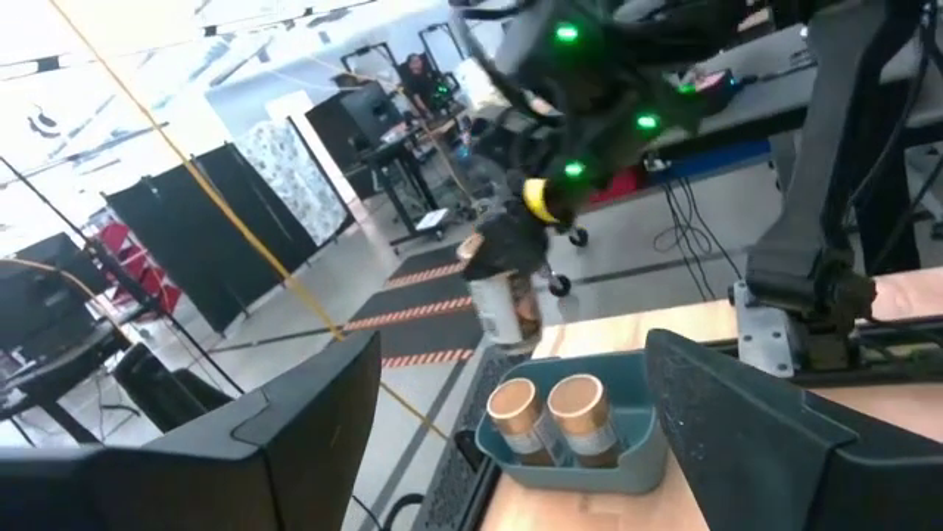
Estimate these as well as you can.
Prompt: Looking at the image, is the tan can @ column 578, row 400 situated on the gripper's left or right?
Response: The answer is right.

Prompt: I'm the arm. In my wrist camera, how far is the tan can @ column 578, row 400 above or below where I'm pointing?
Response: Approximately 23.3 cm down.

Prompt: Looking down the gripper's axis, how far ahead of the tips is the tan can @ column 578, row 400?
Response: Approximately 31.3 cm.

